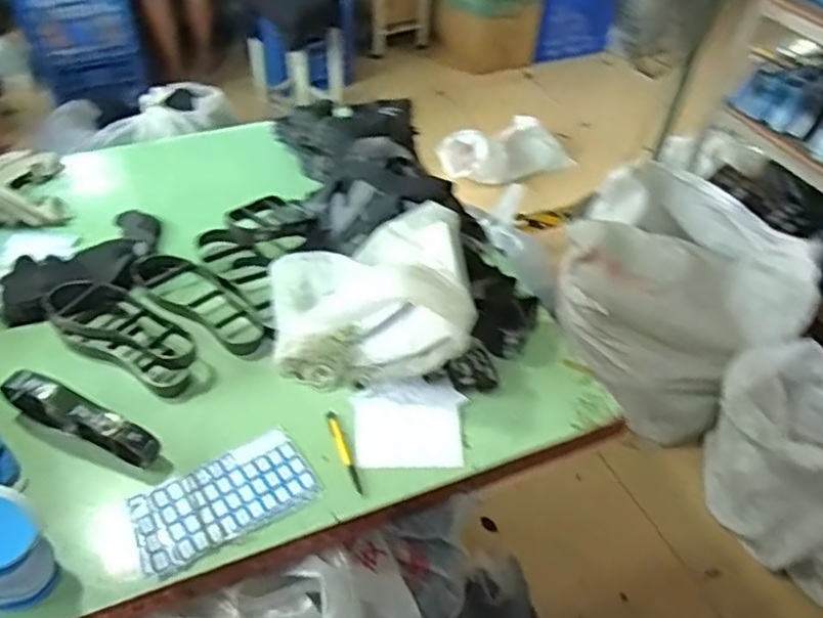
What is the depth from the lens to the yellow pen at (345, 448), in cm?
96.5
